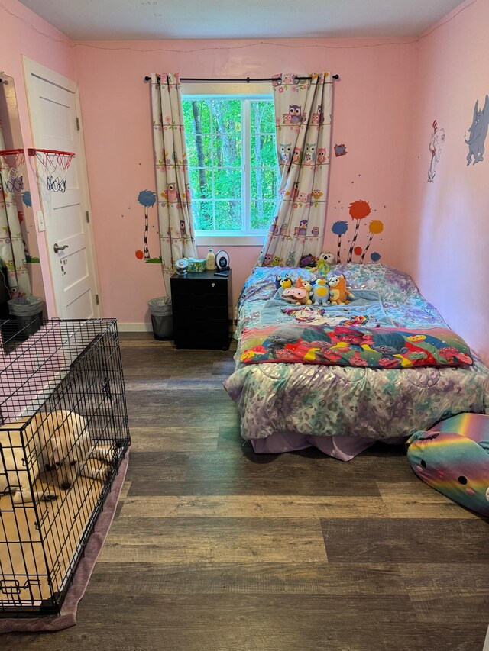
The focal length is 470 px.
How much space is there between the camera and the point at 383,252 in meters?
4.36

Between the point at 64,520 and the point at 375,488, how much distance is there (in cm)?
149

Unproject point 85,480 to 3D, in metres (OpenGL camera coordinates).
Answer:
(-0.78, -0.77, -2.33)

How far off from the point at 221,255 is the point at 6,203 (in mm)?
1854

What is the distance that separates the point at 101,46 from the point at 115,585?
3980 millimetres

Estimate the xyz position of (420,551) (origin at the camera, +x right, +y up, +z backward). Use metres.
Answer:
(0.75, -0.96, -2.00)

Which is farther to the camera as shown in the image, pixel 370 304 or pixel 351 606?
pixel 370 304

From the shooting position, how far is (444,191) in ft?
11.0

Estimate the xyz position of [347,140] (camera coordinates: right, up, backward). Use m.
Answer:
(0.89, 1.61, -4.10)

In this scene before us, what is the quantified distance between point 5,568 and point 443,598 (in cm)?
170

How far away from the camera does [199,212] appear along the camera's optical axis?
443 cm

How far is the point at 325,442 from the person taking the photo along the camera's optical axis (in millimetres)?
2654

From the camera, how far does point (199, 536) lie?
2.08 metres

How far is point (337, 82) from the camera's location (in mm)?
3947

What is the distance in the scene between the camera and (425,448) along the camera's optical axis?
94.7 inches

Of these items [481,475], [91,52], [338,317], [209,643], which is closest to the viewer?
[209,643]

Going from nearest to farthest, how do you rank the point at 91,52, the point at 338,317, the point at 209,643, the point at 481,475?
the point at 209,643 < the point at 481,475 < the point at 338,317 < the point at 91,52

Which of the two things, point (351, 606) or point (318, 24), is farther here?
point (318, 24)

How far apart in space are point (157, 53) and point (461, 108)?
2.45 metres

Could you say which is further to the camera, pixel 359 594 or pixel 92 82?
pixel 92 82

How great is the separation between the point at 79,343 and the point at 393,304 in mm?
2375

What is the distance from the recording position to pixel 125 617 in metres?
1.72

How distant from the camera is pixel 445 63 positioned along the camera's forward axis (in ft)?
10.9
